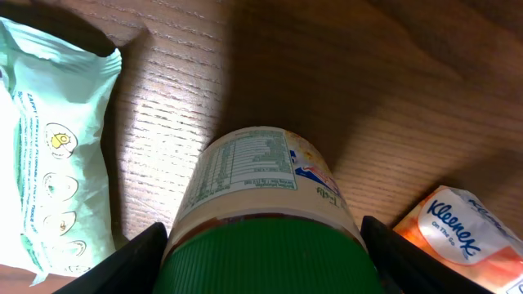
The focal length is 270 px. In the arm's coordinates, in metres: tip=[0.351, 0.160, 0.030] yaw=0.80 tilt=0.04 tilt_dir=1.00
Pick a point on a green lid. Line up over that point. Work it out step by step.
Green lid: at (257, 256)
Where the gripper would land: (255, 179)
Offset right in the picture ≈ -0.001 m
Offset up in the picture ≈ 0.023 m (as if seen from straight overhead; perspective puts the point's pixel below the landing spot)
Picture right, in the arm's axes = (cos(yaw), sin(yaw)) = (cos(0.80), sin(0.80)) = (0.697, 0.717)
Picture up, in the arm's axes = (-sin(yaw), cos(yaw)) = (-0.717, 0.697)
Move = offset right * picture right + offset up * picture up = -0.001 * (0.697, 0.717) + 0.023 * (-0.717, 0.697) = (-0.017, 0.015) m
Target = tip + move = (0.351, 0.160) + (-0.017, 0.015) = (0.334, 0.175) m
Distance to move = sqrt((-0.017)^2 + 0.015^2) = 0.023 m
Lined up before moving (within 0.02 m)? 0.023 >= 0.02, so no
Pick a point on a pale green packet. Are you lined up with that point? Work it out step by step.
Pale green packet: at (59, 78)
Where the gripper would land: (255, 179)
Offset right in the picture ≈ -0.067 m
Offset up in the picture ≈ 0.055 m
Picture right, in the arm's axes = (cos(yaw), sin(yaw)) = (cos(0.80), sin(0.80)) = (0.697, 0.717)
Picture up, in the arm's axes = (-sin(yaw), cos(yaw)) = (-0.717, 0.697)
Move = offset right * picture right + offset up * picture up = -0.067 * (0.697, 0.717) + 0.055 * (-0.717, 0.697) = (-0.086, -0.010) m
Target = tip + move = (0.351, 0.160) + (-0.086, -0.010) = (0.265, 0.150) m
Distance to move = sqrt((-0.086)^2 + (-0.010)^2) = 0.087 m
Lined up (within 0.02 m)? 0.087 >= 0.02, so no
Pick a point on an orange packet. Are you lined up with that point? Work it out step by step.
Orange packet: at (449, 225)
Where the gripper would land: (255, 179)
Offset right in the picture ≈ 0.088 m
Offset up in the picture ≈ -0.010 m
Picture right, in the arm's axes = (cos(yaw), sin(yaw)) = (cos(0.80), sin(0.80)) = (0.697, 0.717)
Picture up, in the arm's axes = (-sin(yaw), cos(yaw)) = (-0.717, 0.697)
Move = offset right * picture right + offset up * picture up = 0.088 * (0.697, 0.717) + (-0.010) * (-0.717, 0.697) = (0.069, 0.056) m
Target = tip + move = (0.351, 0.160) + (0.069, 0.056) = (0.420, 0.216) m
Distance to move = sqrt(0.069^2 + 0.056^2) = 0.089 m
Lined up (within 0.02 m)? 0.089 >= 0.02, so no
